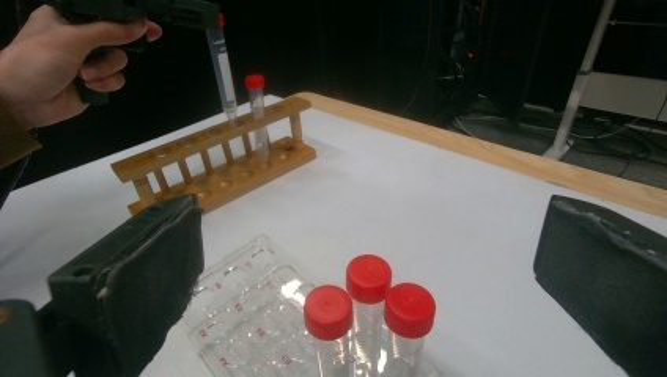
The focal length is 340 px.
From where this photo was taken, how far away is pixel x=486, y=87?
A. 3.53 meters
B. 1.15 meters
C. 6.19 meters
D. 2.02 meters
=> D.
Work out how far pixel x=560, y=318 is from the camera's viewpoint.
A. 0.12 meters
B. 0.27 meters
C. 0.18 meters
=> B.
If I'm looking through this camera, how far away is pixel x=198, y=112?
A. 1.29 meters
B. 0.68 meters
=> A.
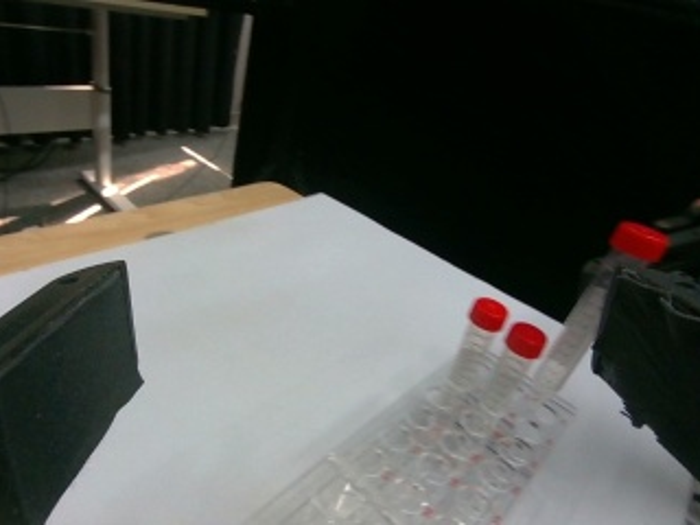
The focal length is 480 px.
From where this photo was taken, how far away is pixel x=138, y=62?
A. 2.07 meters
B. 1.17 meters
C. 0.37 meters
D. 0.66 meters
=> A.
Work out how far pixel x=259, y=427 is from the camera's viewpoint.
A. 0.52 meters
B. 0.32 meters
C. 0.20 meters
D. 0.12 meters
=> B.
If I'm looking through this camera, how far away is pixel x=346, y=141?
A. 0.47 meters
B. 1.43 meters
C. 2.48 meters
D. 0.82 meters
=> B.
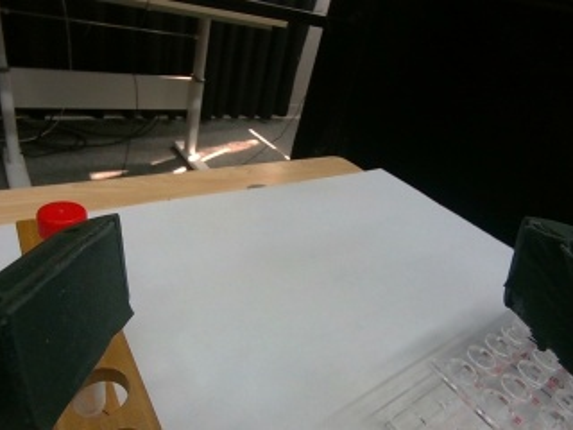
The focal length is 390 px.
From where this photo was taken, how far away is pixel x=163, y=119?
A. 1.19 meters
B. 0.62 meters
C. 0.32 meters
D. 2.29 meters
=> D.
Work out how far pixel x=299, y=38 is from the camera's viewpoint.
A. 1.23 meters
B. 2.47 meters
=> B.
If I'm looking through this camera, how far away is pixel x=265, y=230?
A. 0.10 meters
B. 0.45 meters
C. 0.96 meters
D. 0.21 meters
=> B.
